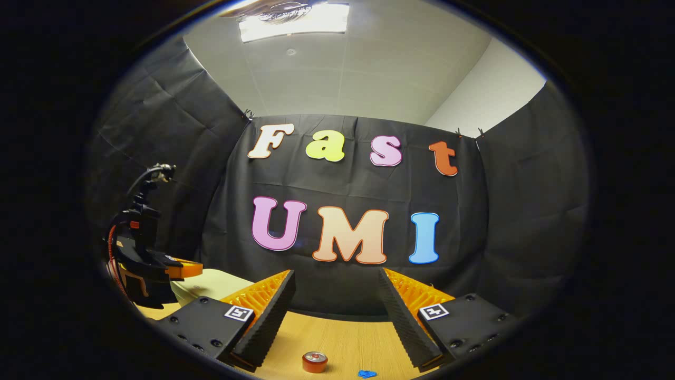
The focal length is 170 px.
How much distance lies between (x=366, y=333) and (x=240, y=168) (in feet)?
4.02

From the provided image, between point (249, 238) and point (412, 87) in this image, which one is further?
point (412, 87)

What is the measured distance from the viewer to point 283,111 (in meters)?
2.34

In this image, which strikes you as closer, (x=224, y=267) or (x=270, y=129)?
(x=224, y=267)

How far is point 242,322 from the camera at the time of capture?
61mm

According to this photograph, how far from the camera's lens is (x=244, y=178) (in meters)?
0.94

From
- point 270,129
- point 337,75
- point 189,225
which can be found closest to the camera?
point 189,225

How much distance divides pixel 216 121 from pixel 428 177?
4.541ft

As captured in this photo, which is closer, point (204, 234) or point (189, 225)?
point (189, 225)

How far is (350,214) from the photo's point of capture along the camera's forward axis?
874mm

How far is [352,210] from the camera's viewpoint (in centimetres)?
87.8

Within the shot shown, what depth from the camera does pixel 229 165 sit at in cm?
98.2

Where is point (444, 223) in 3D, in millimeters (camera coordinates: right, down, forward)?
(609, 104, 811)

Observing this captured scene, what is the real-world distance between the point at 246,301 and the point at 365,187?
0.87m

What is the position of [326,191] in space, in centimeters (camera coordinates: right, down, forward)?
(-3.5, -9.2, 91.3)

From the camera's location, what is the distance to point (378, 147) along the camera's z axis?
98.1 centimetres

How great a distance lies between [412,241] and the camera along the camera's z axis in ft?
2.65

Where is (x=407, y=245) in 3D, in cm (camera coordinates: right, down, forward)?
(37.4, 22.0, 80.6)

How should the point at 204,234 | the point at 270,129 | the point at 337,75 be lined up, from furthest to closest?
the point at 337,75
the point at 270,129
the point at 204,234

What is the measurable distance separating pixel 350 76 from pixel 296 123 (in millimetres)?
1409

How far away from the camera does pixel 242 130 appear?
1.05m

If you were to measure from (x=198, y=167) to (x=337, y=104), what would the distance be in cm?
221.4

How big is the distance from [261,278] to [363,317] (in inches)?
23.16
